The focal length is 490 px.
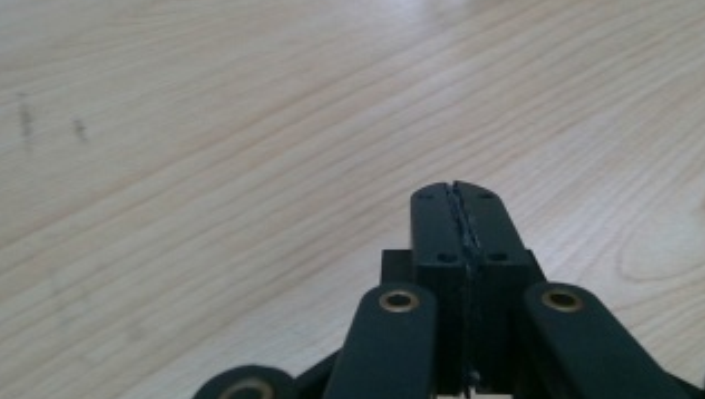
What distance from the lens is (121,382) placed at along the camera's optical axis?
0.158 meters

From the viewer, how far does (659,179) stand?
6.57 inches

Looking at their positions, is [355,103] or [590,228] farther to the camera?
[355,103]

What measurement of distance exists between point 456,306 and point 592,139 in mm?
135

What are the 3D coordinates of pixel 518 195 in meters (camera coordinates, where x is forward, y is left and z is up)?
(0.172, -0.061, 0.002)

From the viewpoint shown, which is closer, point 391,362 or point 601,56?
point 391,362

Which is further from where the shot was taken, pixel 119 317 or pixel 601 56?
pixel 601 56

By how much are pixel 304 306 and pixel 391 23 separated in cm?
14.2

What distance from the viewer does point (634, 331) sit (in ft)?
0.464

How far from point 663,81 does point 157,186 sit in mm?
211

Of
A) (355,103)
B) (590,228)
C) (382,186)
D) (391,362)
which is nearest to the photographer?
(391,362)

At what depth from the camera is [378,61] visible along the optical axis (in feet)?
0.713

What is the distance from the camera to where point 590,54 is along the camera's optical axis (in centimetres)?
20.3

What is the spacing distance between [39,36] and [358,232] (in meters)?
0.204

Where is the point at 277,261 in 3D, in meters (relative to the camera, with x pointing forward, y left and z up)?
(0.172, 0.025, -0.022)

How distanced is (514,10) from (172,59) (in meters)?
0.163

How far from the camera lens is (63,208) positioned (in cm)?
19.8

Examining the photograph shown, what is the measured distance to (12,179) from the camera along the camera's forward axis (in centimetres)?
21.0

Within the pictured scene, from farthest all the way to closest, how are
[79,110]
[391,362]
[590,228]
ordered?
[79,110] > [590,228] > [391,362]

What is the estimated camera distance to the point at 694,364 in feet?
0.440

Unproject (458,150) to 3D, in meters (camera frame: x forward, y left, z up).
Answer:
(0.186, -0.042, 0.019)

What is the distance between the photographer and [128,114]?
8.67 inches

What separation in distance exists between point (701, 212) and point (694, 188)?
1.0 cm
